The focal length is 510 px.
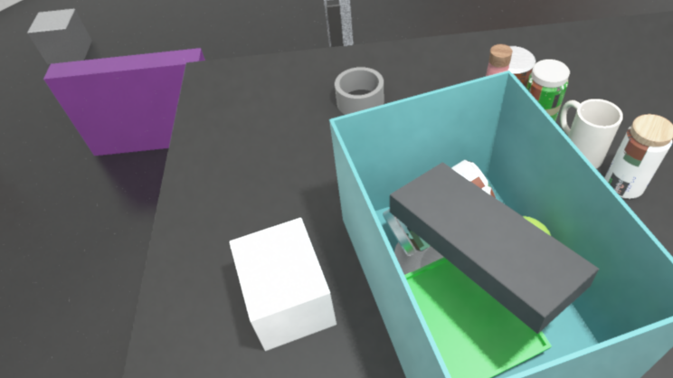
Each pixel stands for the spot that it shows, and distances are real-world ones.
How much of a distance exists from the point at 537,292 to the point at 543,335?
145 mm

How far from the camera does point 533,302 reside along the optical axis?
52.8 cm

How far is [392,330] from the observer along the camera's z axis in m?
0.668

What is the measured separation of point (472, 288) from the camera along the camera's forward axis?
0.703 meters

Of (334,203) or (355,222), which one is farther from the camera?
(334,203)

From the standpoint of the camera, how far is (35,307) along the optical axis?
1.872 metres

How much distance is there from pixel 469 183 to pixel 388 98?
407mm

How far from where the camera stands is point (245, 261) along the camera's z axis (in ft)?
2.274

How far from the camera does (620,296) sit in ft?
1.942

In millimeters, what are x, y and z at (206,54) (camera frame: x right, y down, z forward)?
(-693, -716, 2785)

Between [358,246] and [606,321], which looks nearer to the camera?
[606,321]

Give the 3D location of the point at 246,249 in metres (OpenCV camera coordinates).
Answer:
(-0.123, 0.082, 0.706)

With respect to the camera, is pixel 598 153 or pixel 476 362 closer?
pixel 476 362

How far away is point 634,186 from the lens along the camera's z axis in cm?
78.7

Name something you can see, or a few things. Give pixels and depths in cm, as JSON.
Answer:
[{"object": "mug", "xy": [591, 134], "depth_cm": 80.3}, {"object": "box", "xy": [282, 284], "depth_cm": 66.6}]

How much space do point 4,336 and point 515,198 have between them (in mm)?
1821

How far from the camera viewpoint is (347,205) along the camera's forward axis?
2.421ft

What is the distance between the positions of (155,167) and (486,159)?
1775 mm
